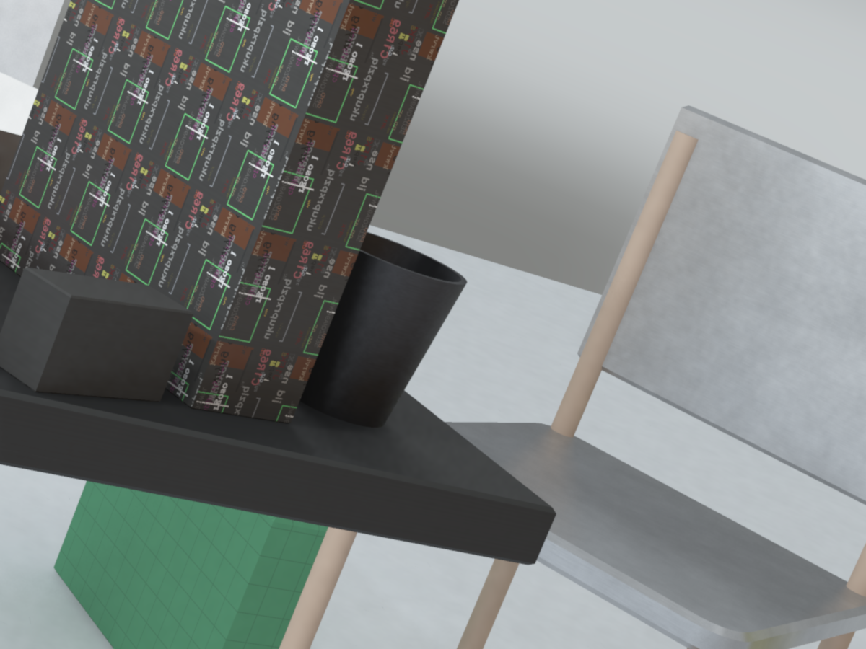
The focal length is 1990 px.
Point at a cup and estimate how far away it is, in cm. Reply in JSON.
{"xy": [380, 331], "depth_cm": 91.1}
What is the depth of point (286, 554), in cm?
216.4
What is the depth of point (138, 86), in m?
0.904
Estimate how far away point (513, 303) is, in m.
6.138
